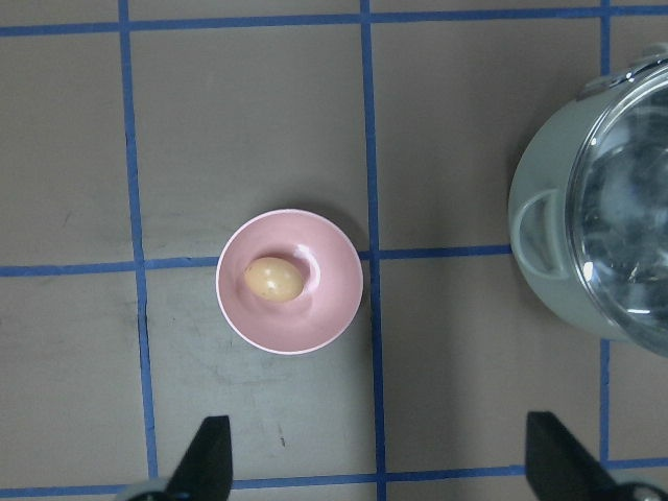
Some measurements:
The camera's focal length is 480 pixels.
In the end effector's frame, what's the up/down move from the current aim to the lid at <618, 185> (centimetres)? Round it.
Should be 9 cm up.
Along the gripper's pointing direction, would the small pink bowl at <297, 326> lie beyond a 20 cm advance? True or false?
True
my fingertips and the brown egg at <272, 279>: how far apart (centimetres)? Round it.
31 cm in a straight line.
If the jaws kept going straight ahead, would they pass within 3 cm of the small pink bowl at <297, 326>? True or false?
False
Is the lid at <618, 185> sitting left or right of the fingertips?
Pretty sure it's right.
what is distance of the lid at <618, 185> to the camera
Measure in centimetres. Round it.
It's roughly 45 cm from the lens.
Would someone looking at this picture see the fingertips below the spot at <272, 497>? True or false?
False.
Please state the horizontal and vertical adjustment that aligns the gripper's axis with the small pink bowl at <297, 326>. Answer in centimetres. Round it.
It's 5 cm left and 5 cm down.
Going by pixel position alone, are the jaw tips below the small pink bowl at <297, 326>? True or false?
True.
